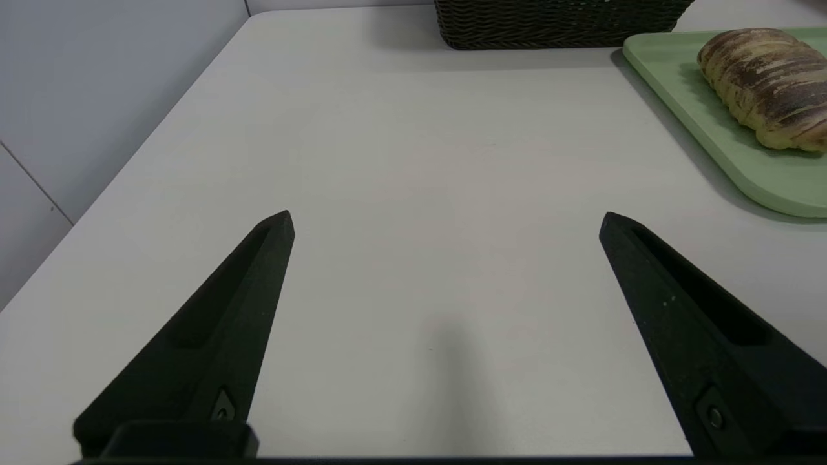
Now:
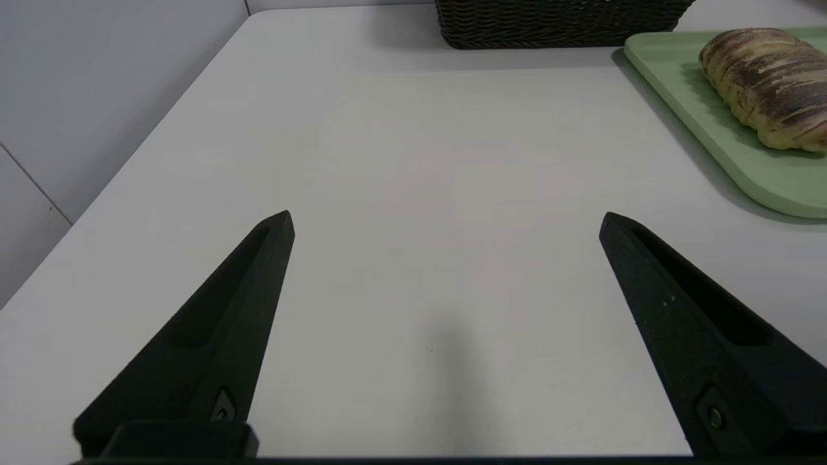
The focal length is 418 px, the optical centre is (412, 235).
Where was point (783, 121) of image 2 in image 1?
[781, 121]
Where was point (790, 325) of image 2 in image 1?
[787, 324]
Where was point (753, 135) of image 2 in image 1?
[751, 135]
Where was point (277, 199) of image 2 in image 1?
[277, 199]
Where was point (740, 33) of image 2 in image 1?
[738, 34]
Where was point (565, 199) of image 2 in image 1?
[564, 198]
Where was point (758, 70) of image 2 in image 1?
[756, 70]
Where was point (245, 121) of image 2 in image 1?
[246, 122]
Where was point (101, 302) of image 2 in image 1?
[102, 301]
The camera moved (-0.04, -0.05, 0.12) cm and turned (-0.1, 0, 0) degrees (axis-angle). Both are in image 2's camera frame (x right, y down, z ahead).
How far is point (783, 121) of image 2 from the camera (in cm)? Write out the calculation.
In image 1: (781, 121)
Lens distortion: small
With the camera's turn undone = (781, 121) rotated by (0.1, 0, 0) degrees = (781, 120)
Disparity in x = 781 − 783 = -2 px, too small to triangulate
Depth by eye ≈ 27.2 cm
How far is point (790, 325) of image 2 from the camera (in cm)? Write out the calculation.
In image 1: (787, 324)
Lens distortion: small
With the camera's turn undone = (787, 324) rotated by (0.1, 0, 0) degrees = (787, 323)
Disparity in x = 787 − 790 = -3 px, too small to triangulate
Depth by eye ≈ 19.3 cm
